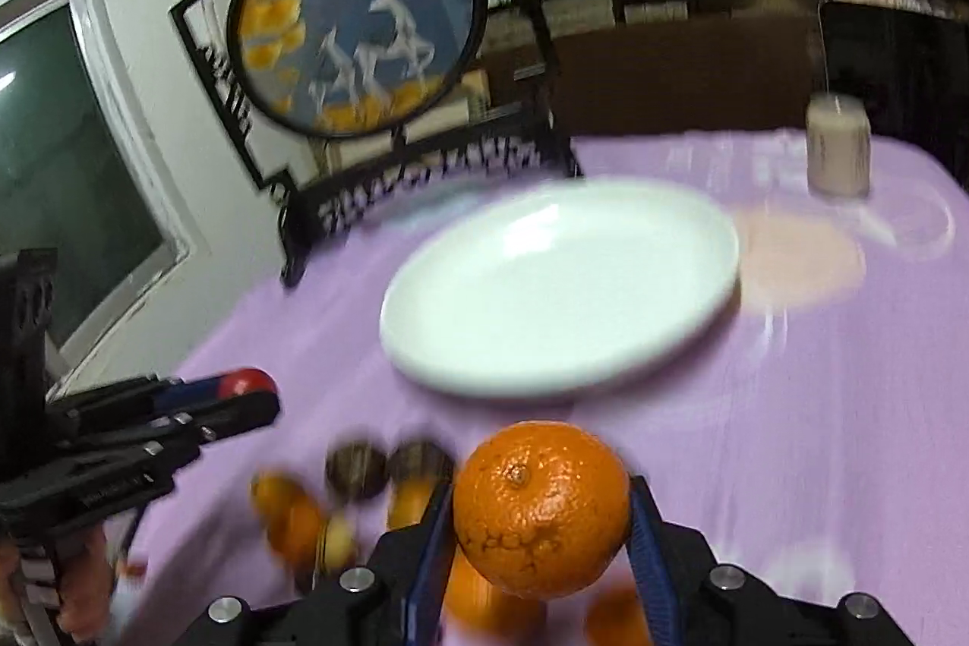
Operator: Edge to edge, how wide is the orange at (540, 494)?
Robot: It measures about 1.7 inches.
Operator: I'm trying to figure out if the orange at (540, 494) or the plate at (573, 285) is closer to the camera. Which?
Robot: The orange is the nearer one.
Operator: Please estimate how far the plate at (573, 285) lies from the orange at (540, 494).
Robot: About 9.8 inches.
